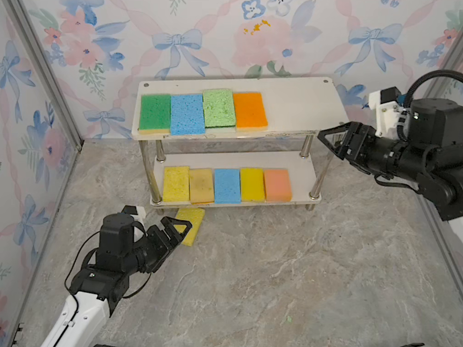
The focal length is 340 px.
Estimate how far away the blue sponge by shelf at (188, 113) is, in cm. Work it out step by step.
Opposite edges: (171, 114), (204, 112)
Actual size ≈ 7.7 cm
Size in pixels = √((204 − 171)² + (114 − 112)²) = 33 px
Distance from the camera = focal length × actual size / size in pixels = 340 × 7.7 / 33 = 79.3 cm
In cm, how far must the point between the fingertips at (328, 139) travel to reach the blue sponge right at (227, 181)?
41.2
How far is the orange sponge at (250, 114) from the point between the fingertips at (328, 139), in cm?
19.4
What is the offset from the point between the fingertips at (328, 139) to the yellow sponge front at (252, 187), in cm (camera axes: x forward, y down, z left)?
33.8, 10.3, 11.7
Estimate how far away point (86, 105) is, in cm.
114.9
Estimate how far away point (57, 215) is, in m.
1.083
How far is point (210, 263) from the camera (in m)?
0.940
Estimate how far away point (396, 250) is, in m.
0.966
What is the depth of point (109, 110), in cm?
117.3
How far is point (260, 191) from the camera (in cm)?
99.2
